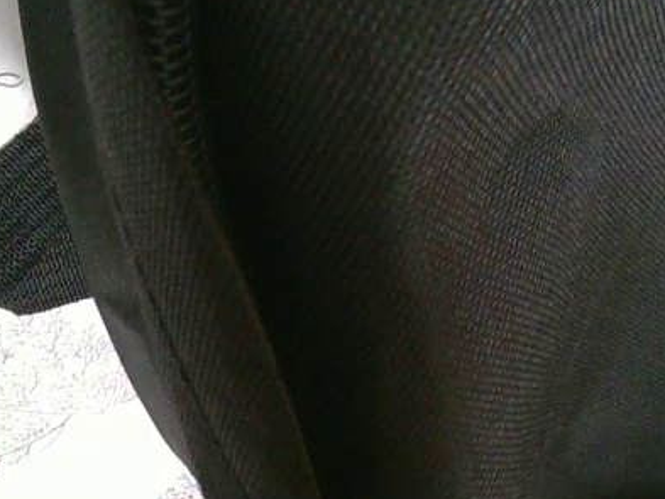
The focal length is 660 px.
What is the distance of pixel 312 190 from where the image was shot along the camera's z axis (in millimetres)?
95

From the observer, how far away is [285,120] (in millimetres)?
91

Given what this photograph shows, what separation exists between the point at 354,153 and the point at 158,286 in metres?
0.03

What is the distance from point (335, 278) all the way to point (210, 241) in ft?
0.09

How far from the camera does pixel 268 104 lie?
89 mm

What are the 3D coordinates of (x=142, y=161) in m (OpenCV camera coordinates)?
(-0.023, -0.010, 0.079)

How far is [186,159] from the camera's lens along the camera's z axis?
0.263 ft

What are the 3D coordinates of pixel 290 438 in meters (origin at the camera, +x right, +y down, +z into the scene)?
(-0.006, 0.026, 0.087)

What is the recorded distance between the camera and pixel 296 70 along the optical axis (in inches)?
3.46

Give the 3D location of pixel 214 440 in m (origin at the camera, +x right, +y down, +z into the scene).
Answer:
(-0.017, 0.027, 0.091)

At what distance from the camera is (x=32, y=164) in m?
0.15

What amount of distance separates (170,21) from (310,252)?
0.125 ft

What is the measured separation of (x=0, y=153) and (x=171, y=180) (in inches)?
3.98

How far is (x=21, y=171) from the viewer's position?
0.512 feet

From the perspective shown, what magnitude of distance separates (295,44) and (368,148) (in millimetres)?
18

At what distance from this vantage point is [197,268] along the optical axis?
82 mm

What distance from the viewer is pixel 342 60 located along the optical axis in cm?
8.9
